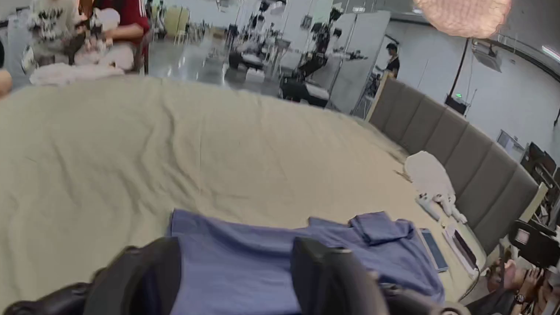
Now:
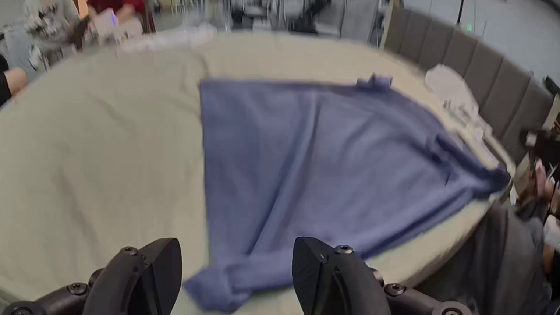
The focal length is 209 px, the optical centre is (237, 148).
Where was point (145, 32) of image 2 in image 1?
[134, 64]
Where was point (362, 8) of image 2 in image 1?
[356, 71]
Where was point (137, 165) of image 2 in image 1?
[75, 246]
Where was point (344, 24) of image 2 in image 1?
[336, 85]
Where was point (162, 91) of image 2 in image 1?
[120, 156]
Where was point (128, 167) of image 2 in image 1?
[67, 246]
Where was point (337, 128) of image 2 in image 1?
[286, 237]
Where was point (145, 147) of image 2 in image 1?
[86, 226]
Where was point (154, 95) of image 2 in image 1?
[111, 159]
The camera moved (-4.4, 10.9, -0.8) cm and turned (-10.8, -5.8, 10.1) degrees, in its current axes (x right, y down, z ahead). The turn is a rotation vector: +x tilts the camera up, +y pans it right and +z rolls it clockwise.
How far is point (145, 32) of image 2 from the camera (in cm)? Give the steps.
Match in image 1: (134, 64)
Lens distortion: too large to triangulate
Estimated depth: about 116.9 cm
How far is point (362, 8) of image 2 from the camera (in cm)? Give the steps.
Match in image 1: (356, 71)
Lens distortion: too large to triangulate
Estimated depth: about 226.2 cm
